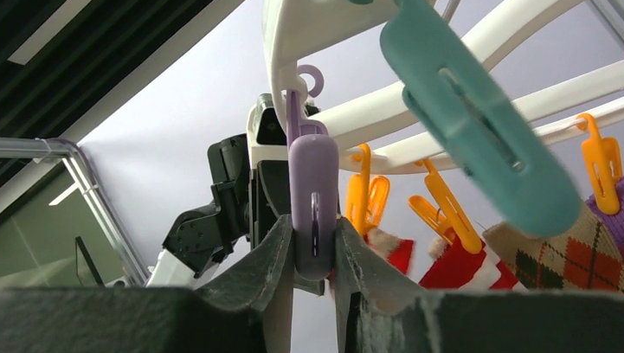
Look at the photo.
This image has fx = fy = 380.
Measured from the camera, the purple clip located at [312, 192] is 0.123 m away.
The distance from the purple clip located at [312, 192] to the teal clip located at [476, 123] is 0.054 m.
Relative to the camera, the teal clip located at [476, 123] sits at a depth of 0.093 m.
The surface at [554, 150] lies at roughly 0.627 m from the camera.
